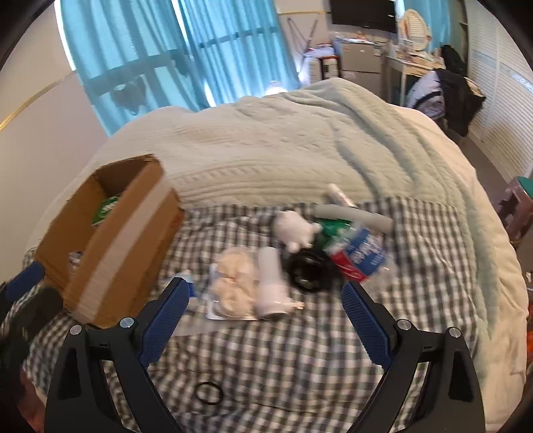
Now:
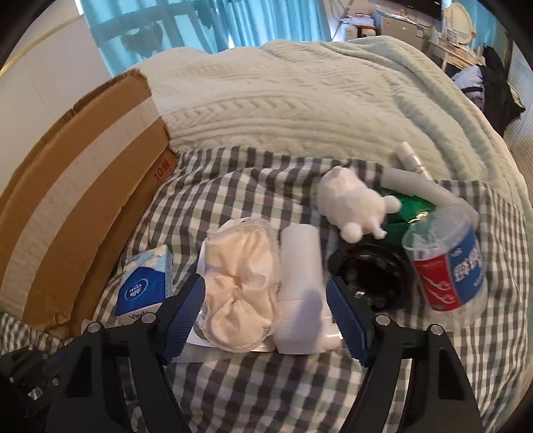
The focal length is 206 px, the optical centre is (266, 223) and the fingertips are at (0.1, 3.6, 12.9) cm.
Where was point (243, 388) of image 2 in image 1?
[243, 341]
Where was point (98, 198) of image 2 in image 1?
[143, 244]
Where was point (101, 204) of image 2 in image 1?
[145, 248]
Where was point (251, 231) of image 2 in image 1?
[238, 254]
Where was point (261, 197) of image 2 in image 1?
[243, 235]
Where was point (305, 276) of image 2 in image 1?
[271, 274]
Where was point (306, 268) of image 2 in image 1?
[272, 271]
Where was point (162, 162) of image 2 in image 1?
[175, 217]
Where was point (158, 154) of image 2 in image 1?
[173, 213]
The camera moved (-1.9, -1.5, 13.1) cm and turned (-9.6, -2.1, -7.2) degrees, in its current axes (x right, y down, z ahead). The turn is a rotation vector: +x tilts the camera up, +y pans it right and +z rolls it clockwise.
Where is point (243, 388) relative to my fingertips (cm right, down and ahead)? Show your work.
Match in image 1: (243, 341)
Lens distortion: too large to triangulate
Depth ≈ 11.0 cm
Right of the camera ≈ -1.6 cm
Down from the camera ≈ 11.7 cm
Offset = (right, down, depth) - fingertips = (-1.6, 11.7, 11.0) - (0.1, 3.6, 12.9) = (-1.7, 8.1, -1.9) cm
Is that point where the fingertips would close? no
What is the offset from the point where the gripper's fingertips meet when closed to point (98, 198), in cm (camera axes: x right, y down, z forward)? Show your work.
Match in image 1: (143, 244)
Lens distortion: too large to triangulate
Depth ≈ 14.1 cm
Right of the camera ≈ -15.3 cm
Down from the camera ≈ -2.2 cm
Offset = (right, down, depth) - fingertips = (-15.3, -2.2, 14.1) - (0.1, 3.6, 12.9) = (-15.4, -5.8, 1.2) cm
Is that point where the fingertips would close? no
